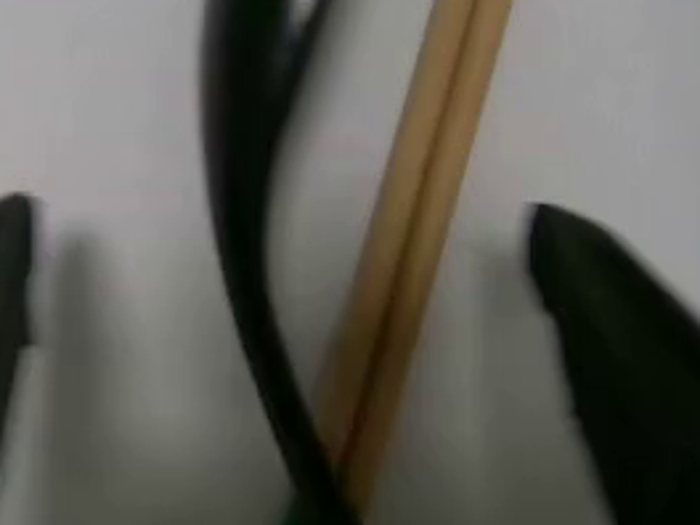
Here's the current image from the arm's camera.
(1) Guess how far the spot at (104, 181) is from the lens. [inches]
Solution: approximately 6.0 in
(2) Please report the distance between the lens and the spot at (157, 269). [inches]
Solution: approximately 6.1 in
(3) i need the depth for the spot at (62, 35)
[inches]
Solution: approximately 6.0 in
